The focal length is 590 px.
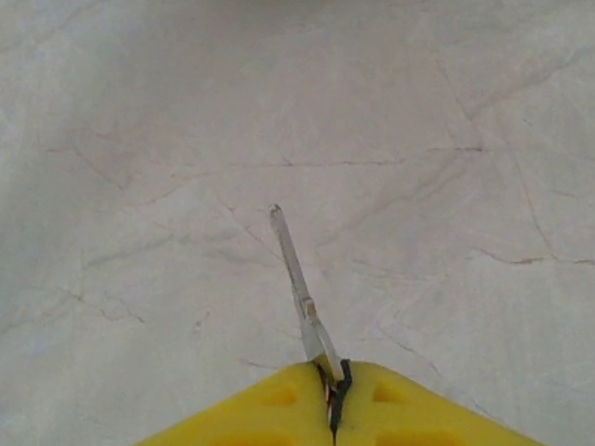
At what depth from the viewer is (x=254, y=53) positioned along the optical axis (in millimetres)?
336

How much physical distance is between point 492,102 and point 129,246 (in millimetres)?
211

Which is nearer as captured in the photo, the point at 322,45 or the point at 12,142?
the point at 322,45

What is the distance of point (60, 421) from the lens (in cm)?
32.7

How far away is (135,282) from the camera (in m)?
0.329

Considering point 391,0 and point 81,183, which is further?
point 81,183

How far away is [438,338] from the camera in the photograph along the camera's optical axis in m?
0.243

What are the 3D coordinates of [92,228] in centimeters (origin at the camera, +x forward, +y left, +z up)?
(35.7, 12.2, -0.3)

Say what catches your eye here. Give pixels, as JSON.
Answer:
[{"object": "key", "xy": [298, 294]}]

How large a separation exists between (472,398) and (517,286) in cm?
4.7

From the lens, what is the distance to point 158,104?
1.185 ft

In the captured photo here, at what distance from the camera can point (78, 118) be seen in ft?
1.293

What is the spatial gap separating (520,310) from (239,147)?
168 millimetres

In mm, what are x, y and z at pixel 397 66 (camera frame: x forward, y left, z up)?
(288, -50, 78)

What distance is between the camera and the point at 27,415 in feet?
1.114

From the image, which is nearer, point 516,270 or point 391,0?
point 516,270

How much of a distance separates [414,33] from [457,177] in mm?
82

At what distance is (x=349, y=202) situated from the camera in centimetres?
28.0
